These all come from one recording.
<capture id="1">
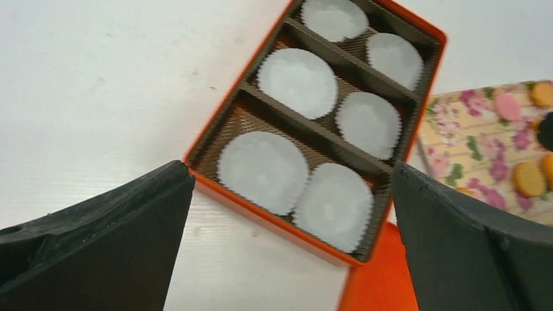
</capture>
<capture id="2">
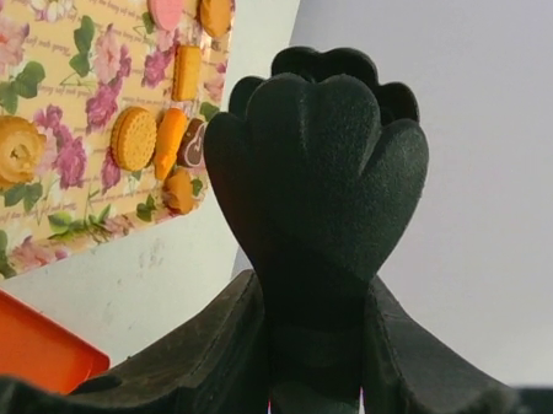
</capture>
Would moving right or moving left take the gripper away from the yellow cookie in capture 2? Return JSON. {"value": "right"}
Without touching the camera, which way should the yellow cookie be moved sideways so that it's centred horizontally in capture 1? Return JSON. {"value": "left"}
